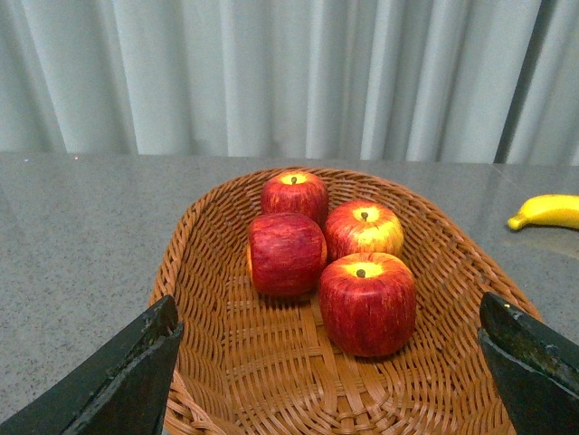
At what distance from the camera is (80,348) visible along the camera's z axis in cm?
27.4

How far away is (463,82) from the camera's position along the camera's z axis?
24.27 inches

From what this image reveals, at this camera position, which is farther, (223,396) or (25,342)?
(25,342)

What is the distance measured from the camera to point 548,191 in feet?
1.776

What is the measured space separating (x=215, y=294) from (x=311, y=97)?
41.9cm

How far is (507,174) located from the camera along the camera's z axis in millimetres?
598

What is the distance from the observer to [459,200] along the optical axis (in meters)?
0.510

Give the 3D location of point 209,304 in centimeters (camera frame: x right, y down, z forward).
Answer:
(-6.2, 6.3, 28.0)

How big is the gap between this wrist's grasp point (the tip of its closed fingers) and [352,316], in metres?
0.139

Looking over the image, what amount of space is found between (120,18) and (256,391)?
1.858 feet

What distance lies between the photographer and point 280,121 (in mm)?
655

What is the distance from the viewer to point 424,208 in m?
0.342

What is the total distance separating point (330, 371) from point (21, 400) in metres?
0.207

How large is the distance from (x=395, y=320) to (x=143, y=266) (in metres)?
0.254

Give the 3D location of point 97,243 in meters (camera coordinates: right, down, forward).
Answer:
(-0.214, 0.023, 0.401)

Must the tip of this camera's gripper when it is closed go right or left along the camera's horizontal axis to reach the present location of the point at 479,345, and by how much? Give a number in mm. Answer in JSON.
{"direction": "right", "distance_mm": 40}

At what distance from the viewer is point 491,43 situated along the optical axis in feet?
1.872

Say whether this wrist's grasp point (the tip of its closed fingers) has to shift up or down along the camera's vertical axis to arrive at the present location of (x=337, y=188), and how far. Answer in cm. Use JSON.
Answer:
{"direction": "up", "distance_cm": 6.0}

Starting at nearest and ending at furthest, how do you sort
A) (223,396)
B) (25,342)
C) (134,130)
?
(223,396), (25,342), (134,130)

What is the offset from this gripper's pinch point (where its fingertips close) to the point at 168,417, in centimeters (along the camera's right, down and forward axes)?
(-6.3, 6.5, 5.9)

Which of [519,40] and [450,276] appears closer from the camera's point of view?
[450,276]

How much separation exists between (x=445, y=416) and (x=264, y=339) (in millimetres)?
128

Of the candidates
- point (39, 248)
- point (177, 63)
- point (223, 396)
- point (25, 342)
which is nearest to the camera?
point (223, 396)

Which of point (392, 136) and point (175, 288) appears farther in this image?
point (392, 136)

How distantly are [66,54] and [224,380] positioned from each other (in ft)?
1.958

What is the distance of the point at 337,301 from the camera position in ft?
0.780

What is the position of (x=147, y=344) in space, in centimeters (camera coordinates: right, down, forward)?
(-3.1, 2.6, 7.8)
